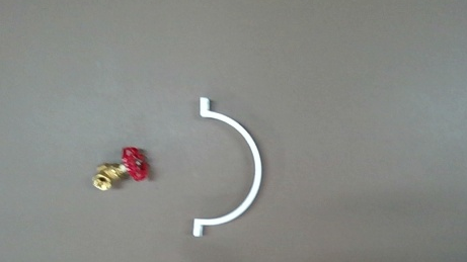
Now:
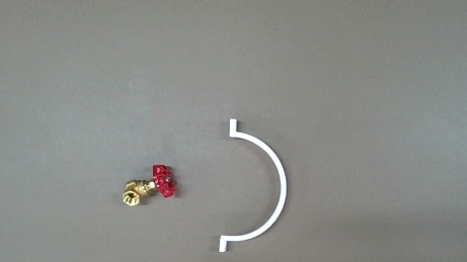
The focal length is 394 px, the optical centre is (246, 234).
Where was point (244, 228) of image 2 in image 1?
[219, 211]
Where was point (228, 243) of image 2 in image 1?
[203, 227]
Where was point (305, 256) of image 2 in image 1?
[282, 239]
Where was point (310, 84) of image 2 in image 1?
[284, 59]
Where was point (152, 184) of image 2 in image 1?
[123, 168]
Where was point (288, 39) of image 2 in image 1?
[260, 12]
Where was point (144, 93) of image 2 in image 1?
[112, 72]
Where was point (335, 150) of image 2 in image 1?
[312, 128]
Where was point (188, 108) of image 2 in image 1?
[159, 87]
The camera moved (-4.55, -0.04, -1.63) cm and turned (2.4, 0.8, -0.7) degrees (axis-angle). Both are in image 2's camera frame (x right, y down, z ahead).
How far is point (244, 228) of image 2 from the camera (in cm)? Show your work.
Match in image 1: (219, 211)
Lens distortion: small
Without the rotation = (219, 211) rotated by (-2.4, -0.8, 0.7) degrees = (214, 227)
Disparity in x = 214 - 244 = -30 px
Pixels from centre = 214 - 246 = -32 px
Depth = (focal length × move right - pixels from centre × move ahead) / disparity = (394 × (-4.55) - (-32) × (-1.63)) / (-30) = (-1792.7 - 52.16) / (-30) = -1844.86 / (-30) = 61.5 cm
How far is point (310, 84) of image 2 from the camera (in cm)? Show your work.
Match in image 1: (284, 59)
Lens distortion: small
Without the rotation = (284, 59) rotated by (-2.4, -0.8, 0.7) degrees = (280, 79)
Disparity in x = 280 - 310 = -30 px
Pixels from centre = 280 - 246 = 34 px
Depth = (focal length × move right - pixels from centre × move ahead) / disparity = (394 × (-4.55) - 34 × (-1.63)) / (-30) = (-1792.7 - (-55.42)) / (-30) = -1737.28 / (-30) = 57.9 cm
